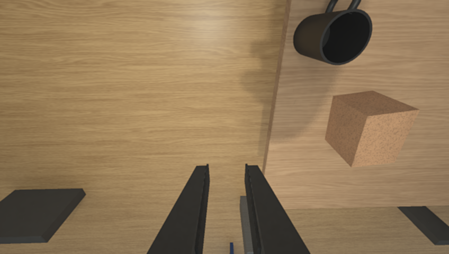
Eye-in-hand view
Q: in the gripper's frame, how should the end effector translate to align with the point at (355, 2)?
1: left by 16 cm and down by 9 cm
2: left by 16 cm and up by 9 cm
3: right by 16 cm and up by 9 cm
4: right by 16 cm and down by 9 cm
3
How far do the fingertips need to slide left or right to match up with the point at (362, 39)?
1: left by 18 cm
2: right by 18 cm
2
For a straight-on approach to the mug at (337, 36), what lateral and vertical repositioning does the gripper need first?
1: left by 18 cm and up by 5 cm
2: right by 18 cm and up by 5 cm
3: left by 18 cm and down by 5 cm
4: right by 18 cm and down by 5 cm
2
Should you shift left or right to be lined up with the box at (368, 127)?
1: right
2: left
1
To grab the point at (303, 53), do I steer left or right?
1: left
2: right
2
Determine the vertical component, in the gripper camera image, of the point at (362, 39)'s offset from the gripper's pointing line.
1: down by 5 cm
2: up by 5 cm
2
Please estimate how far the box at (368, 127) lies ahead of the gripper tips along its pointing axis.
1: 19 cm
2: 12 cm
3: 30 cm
1
